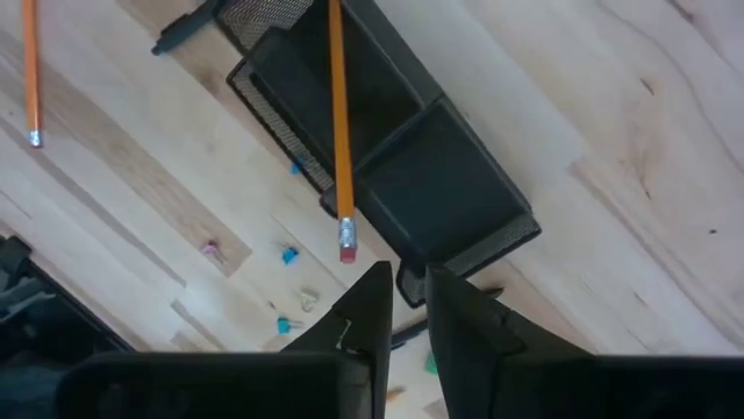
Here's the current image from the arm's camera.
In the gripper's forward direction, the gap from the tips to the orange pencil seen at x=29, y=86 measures 10.1 inches.
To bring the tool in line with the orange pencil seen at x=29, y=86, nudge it left.
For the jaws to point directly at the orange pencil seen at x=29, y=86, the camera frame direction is up.
